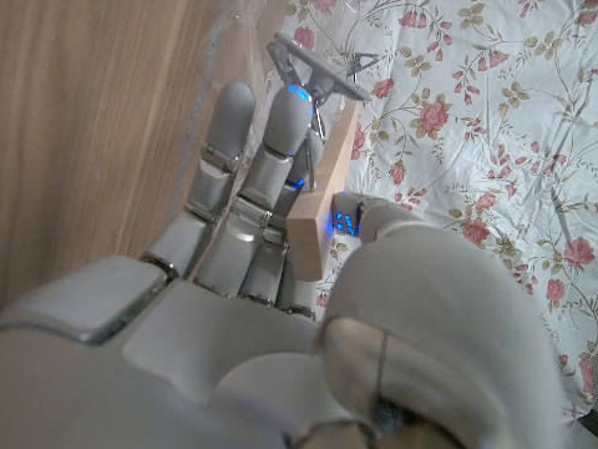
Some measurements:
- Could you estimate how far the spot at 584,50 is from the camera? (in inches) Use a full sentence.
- The spot at 584,50 lies at roughly 23.7 in from the camera.
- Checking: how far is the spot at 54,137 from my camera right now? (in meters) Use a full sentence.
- The distance from the camera to the spot at 54,137 is 0.171 m.
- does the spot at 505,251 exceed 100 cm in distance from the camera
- no
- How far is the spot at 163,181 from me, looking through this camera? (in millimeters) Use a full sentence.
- From where the picture was taken, the spot at 163,181 is about 317 mm away.
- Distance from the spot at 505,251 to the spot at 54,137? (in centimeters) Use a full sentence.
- As the crow flies, the spot at 54,137 to the spot at 505,251 is 75.2 cm.
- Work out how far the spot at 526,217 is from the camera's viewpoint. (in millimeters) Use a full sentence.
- The z-distance from the camera to the spot at 526,217 is 626 mm.
